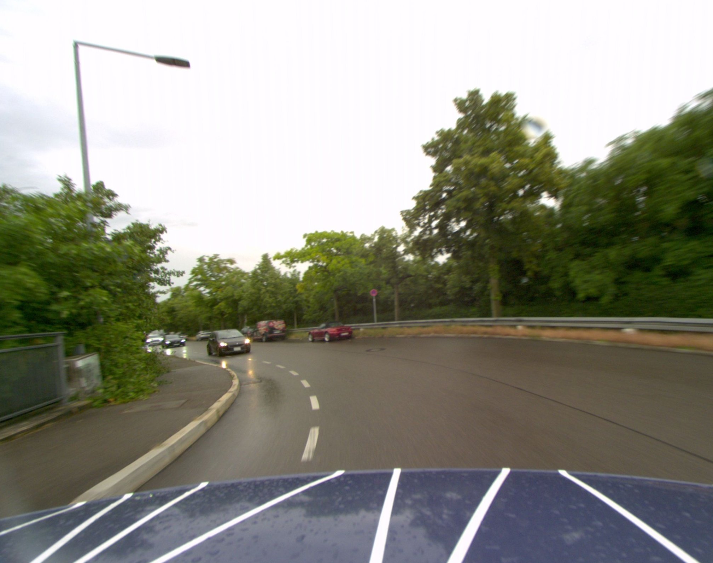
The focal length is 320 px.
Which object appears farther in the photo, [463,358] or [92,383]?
[463,358]

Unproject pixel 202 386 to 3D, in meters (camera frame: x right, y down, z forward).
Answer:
(-4.02, 2.84, 9.03)

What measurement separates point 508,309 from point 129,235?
54.1ft

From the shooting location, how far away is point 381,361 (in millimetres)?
10400

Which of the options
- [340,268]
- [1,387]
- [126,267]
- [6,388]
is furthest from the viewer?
[340,268]

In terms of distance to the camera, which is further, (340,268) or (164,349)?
(340,268)

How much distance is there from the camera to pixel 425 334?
16.5m

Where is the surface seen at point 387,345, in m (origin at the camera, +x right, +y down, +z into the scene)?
(1.62, 3.09, 15.24)

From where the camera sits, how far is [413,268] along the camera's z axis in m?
19.1

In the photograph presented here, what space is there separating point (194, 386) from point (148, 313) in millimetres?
2475

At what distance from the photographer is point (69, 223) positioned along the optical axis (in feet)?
22.6

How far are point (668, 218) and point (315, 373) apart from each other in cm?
1185

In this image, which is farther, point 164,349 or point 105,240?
point 164,349

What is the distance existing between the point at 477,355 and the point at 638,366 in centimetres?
422

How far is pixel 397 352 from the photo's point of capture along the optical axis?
12.3 m

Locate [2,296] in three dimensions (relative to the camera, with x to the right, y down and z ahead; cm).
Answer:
(-486, 25, 521)

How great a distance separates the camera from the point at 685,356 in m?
6.33

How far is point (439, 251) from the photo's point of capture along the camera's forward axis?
53.1ft

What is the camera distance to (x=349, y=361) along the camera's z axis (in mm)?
11609

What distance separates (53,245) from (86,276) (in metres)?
1.09

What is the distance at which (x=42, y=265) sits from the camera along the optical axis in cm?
728

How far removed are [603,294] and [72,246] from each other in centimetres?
1535

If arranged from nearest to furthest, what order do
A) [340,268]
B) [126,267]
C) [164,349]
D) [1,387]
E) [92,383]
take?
[1,387], [92,383], [126,267], [164,349], [340,268]
